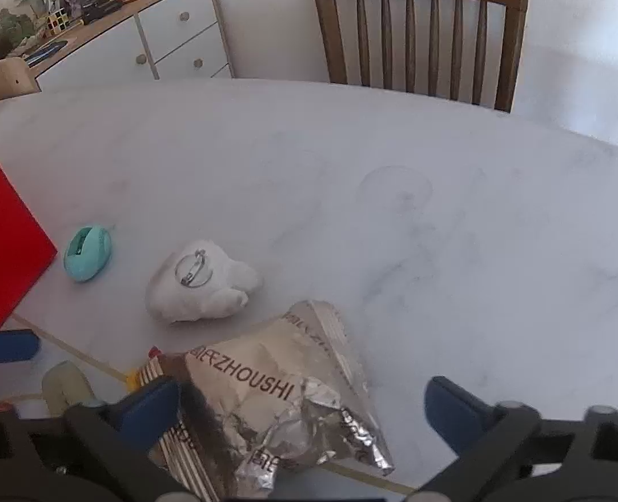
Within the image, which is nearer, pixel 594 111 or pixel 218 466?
pixel 218 466

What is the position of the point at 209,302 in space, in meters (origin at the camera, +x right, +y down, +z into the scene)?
(-0.047, 0.024, 0.197)

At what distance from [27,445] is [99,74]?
0.845m

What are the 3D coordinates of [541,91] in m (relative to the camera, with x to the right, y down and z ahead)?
(0.560, -0.395, 0.870)

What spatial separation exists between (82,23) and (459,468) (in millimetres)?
1044

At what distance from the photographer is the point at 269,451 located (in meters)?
0.122

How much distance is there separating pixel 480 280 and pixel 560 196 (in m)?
0.097

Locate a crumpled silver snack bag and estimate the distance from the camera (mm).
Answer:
(291, 396), 134 mm

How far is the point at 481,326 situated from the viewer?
191 mm

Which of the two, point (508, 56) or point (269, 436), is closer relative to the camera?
point (269, 436)

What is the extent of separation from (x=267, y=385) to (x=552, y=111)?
1.052 m

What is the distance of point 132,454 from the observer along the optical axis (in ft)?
0.215

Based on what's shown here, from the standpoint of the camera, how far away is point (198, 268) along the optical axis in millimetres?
203

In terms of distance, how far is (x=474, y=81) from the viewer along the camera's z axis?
2.815ft

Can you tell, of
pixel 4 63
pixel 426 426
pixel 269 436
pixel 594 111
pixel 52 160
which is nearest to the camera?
pixel 269 436

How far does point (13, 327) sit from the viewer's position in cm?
22.9

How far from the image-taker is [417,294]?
0.208 metres

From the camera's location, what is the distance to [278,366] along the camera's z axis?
14.5 cm
